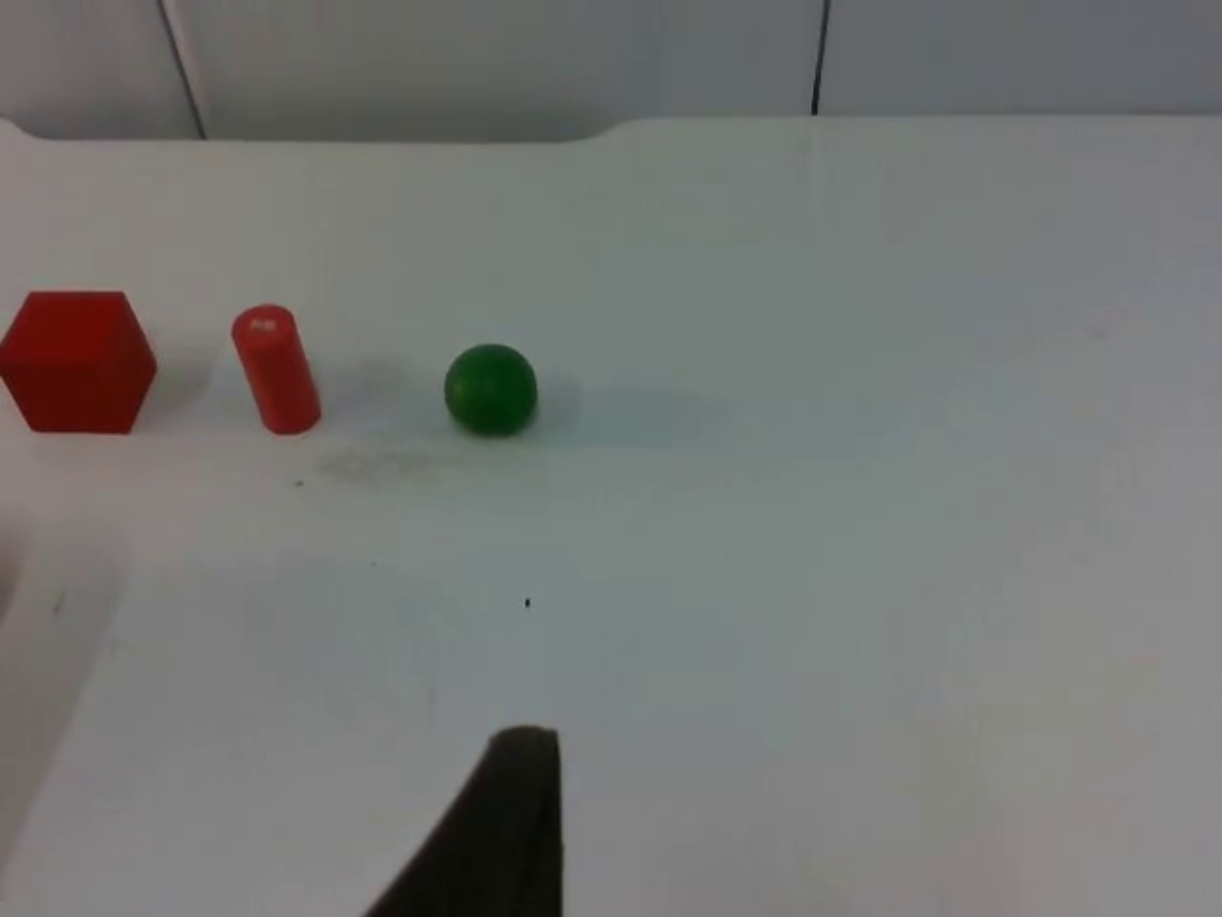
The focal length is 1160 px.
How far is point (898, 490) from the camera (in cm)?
54.2
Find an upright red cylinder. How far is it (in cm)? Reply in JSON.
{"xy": [279, 369], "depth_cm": 54.1}
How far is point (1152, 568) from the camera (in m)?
0.51
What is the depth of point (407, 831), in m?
0.44
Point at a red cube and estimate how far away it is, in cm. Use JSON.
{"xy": [75, 360], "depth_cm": 54.0}
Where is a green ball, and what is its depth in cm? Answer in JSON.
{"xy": [489, 388], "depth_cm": 54.5}
